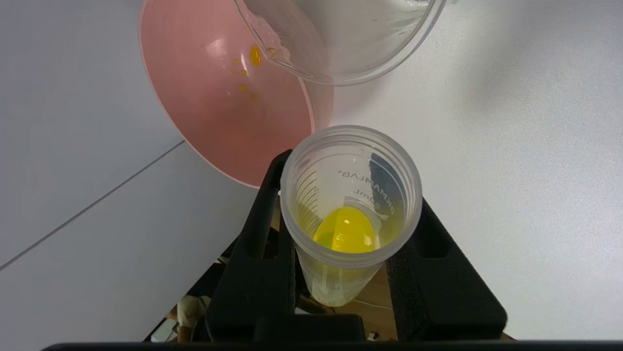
- Is the surface at x=417, y=47 out past 8 centimeters from the camera? True or false?
- true
- How far are the surface at x=417, y=47 and the surface at x=239, y=273 from each other, in cm? Tell me briefly.
- The estimated distance from the surface at x=239, y=273 to the surface at x=417, y=47 is 18.1 centimeters.
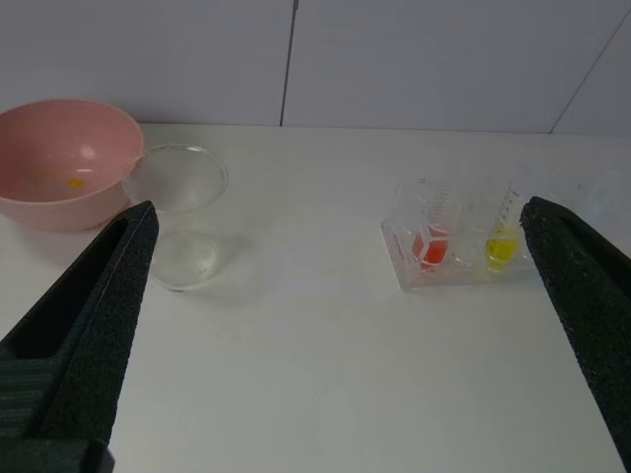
- Is the surface at x=125, y=91 out past 84 centimeters from the camera? True or false?
- false
- How far are the surface at x=571, y=33 and the surface at x=54, y=50 from each other, in cm? Tell me briefly.
- The estimated distance from the surface at x=54, y=50 to the surface at x=571, y=33 is 59.6 centimeters.
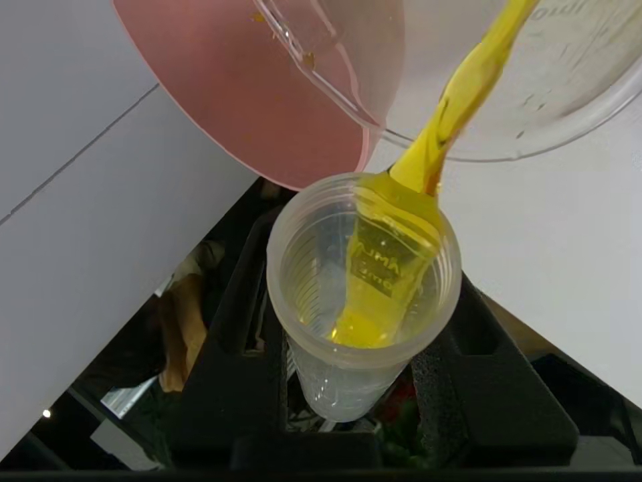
- Is the surface at x=176, y=446 out past 5 centimeters from the camera? True or false?
- true
- How far are the surface at x=457, y=33 and the surface at x=558, y=431 from each other, in cm? Tell me briefly.
- The estimated distance from the surface at x=558, y=431 to the surface at x=457, y=33 is 18.4 centimeters.
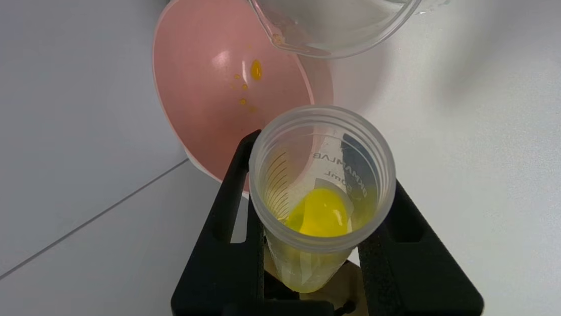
- Is the surface at x=509, y=191 out past 10 centimeters from the camera? True or false?
- true
- How far are the surface at x=535, y=84 and the surface at x=80, y=216 from each other, in cm? Tell me briefly.
- The estimated distance from the surface at x=80, y=216 to the surface at x=535, y=84 is 39.4 centimeters.
